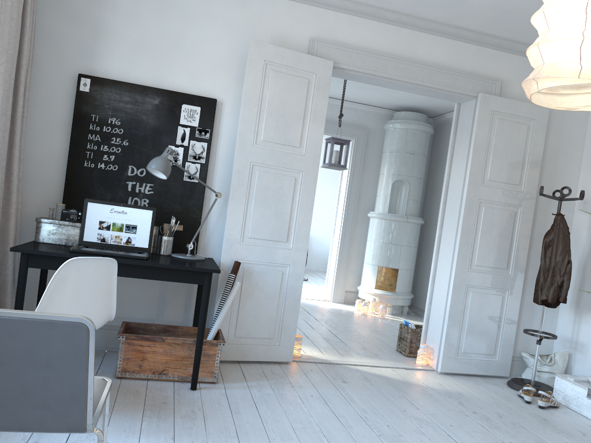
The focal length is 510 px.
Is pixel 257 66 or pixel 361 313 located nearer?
pixel 257 66

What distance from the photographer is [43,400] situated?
1.42 meters

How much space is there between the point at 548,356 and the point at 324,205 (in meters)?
7.26

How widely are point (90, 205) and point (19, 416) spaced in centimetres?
203

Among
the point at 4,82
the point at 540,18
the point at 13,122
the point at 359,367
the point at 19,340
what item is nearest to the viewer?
the point at 19,340

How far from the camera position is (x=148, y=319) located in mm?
3762

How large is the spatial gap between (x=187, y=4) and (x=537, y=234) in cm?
343

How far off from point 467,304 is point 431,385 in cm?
78

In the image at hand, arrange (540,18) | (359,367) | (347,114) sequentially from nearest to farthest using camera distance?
(540,18) → (359,367) → (347,114)

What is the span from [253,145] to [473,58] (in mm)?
2031

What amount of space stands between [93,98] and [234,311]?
180cm

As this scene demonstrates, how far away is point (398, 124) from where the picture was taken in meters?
6.83

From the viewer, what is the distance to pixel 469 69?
4238mm

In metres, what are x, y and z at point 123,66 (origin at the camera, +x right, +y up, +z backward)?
(-1.22, 1.17, -3.61)

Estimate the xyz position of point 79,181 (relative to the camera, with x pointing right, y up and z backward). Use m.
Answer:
(-1.50, 0.34, -3.54)

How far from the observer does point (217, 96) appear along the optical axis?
3.78 m

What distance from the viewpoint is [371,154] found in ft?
23.9

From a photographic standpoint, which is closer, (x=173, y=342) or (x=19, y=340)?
(x=19, y=340)

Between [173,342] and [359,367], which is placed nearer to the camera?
[173,342]

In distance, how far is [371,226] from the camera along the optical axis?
701 centimetres

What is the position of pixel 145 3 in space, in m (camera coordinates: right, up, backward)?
(-1.06, 1.61, -3.62)

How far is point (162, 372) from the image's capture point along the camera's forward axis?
3.21 metres

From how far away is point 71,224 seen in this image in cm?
325
